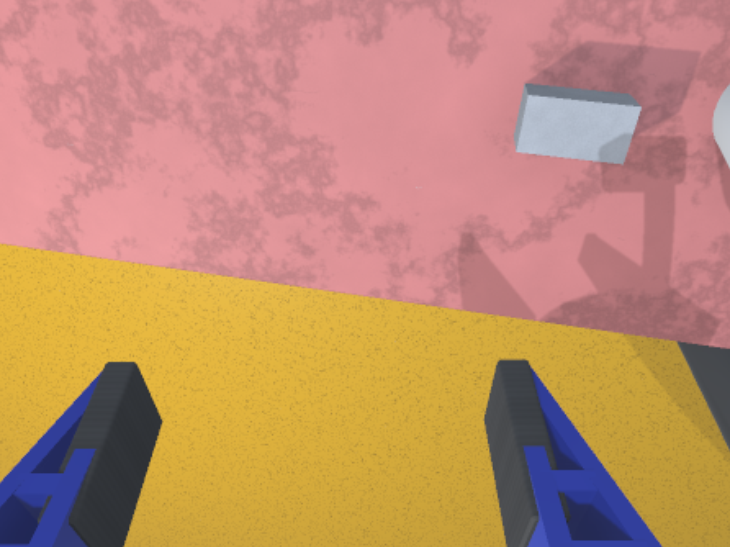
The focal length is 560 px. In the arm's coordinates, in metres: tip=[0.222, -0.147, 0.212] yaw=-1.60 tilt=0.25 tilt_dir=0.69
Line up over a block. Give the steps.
Block: at (575, 123)
Where the gripper would land: (426, 89)
Error right in the image ≈ 0.083 m
Error up in the image ≈ -0.009 m
Image right, in the arm's axes = (cos(yaw), sin(yaw)) = (cos(-1.60), sin(-1.60)) = (-0.029, -1.000)
Image up, in the arm's axes = (-sin(yaw), cos(yaw)) = (1.000, -0.029)
Move = error right × image right + error up × image up = 0.083 × (-0.029, -1.000) + (-0.009) × (1.000, -0.029) = (-0.011, -0.083) m
Target = tip + move = (0.222, -0.147) + (-0.011, -0.083) = (0.211, -0.230) m
Distance to move = √((-0.011)² + (-0.083)²) = 0.084 m
Lined up already (within 0.02 m)? 0.084 ≥ 0.02, so no
